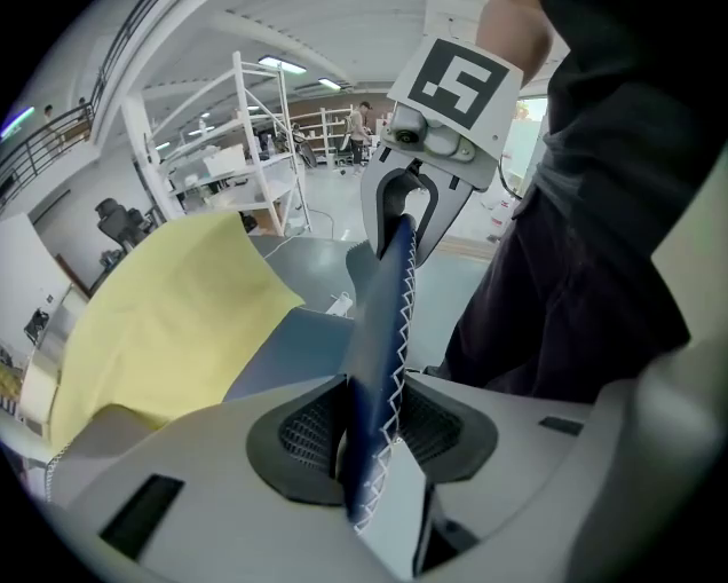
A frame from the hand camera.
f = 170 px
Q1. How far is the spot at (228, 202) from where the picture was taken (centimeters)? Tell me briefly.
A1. The spot at (228, 202) is at a depth of 156.6cm.

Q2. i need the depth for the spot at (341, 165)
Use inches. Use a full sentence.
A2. The distance from the camera to the spot at (341, 165) is 191.2in.

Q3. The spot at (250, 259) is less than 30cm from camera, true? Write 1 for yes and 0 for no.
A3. 0

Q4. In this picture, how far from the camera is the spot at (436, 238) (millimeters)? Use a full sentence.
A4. In camera coordinates, the spot at (436, 238) has a depth of 152mm.

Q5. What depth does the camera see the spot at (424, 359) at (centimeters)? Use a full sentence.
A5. From the viewpoint of this photo, the spot at (424, 359) is 90.0cm away.

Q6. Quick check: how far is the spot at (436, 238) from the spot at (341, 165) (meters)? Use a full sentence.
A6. The straight-line distance between the spot at (436, 238) and the spot at (341, 165) is 6.264m.

